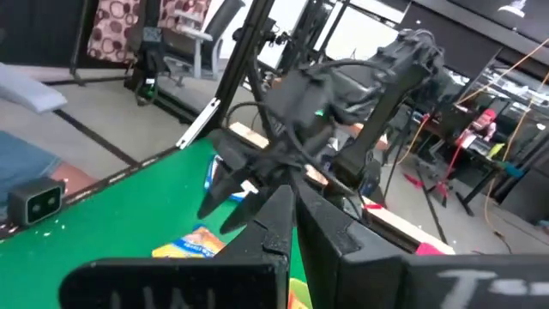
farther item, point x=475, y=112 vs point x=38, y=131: Point x=475, y=112.
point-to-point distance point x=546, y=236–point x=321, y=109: 569 centimetres.
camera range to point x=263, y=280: 3 centimetres.
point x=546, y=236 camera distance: 412 centimetres.
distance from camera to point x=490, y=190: 420 centimetres.
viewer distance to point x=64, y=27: 211 centimetres.
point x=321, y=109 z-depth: 31 centimetres.
